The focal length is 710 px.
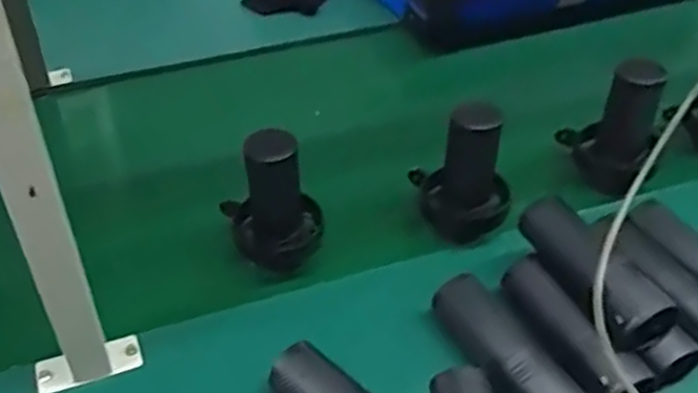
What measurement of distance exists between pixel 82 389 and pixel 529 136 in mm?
703

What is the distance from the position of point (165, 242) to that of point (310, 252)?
0.642ft

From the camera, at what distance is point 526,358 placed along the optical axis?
0.644 metres

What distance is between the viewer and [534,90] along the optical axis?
119.3 centimetres

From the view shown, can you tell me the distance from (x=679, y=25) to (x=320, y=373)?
41.91 inches

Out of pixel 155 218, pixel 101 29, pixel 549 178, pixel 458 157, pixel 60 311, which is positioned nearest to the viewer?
pixel 60 311

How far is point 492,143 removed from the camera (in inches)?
30.44

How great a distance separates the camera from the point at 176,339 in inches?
27.61

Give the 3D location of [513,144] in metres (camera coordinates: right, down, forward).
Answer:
(0.230, -0.073, 1.034)

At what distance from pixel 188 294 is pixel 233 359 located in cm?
17.7

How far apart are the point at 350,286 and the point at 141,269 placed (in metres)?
0.278

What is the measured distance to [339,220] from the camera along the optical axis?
0.857 m

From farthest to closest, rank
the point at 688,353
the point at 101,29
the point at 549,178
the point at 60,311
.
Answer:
the point at 101,29
the point at 549,178
the point at 688,353
the point at 60,311

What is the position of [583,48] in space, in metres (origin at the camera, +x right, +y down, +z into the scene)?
(0.406, -0.258, 1.288)

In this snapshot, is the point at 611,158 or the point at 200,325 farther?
the point at 611,158

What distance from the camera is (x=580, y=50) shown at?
1289 millimetres

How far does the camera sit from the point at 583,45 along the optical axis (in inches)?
50.84

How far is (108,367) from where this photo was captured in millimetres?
668

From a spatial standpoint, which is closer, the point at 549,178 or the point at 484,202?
the point at 484,202

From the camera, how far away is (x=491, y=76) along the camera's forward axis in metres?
1.192

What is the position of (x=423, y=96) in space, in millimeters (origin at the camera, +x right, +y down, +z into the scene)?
(107, -149, 1068)

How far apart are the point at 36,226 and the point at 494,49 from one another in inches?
36.22

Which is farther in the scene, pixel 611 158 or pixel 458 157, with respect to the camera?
pixel 611 158
